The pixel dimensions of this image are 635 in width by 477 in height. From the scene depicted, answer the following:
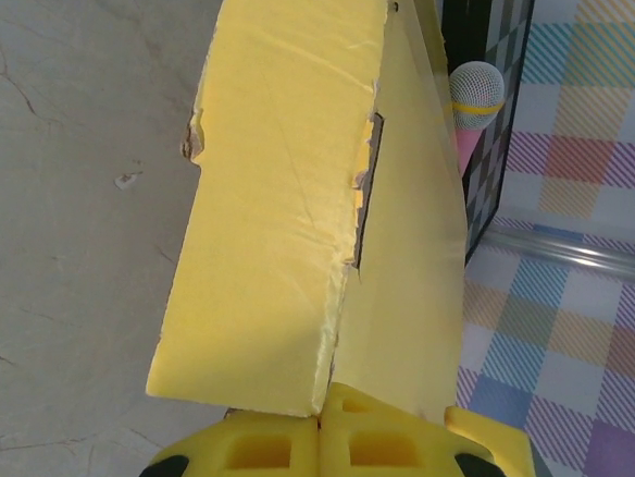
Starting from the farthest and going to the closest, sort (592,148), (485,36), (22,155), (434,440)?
(592,148) > (485,36) > (22,155) > (434,440)

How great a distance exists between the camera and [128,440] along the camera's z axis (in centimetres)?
18.6

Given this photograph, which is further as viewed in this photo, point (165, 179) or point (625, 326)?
point (625, 326)

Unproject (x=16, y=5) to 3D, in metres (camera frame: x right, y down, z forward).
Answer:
(-0.081, -0.063, 0.115)

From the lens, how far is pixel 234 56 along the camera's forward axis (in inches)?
3.26

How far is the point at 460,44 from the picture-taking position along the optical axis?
0.377m

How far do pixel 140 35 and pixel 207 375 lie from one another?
0.126m

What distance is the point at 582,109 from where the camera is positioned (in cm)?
62.2

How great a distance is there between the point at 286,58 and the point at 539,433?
75.4 cm

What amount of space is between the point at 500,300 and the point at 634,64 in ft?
1.428

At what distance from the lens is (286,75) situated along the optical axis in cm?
8.5

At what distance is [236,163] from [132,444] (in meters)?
0.168

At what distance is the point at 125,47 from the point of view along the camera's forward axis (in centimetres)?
14.3

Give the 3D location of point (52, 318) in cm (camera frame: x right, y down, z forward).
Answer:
(-9.1, 2.7, 14.4)

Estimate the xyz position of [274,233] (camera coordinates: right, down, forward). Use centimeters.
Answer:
(-0.8, -0.1, 7.9)

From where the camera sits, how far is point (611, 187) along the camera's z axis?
693 millimetres

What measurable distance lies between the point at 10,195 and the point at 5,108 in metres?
0.025

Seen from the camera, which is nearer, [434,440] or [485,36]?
[434,440]

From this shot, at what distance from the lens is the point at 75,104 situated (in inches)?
5.28

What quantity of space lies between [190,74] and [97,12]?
4.0cm

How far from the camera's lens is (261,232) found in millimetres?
78

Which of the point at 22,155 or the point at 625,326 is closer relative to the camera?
the point at 22,155

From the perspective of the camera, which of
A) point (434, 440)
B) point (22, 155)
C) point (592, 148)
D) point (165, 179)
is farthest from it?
point (592, 148)
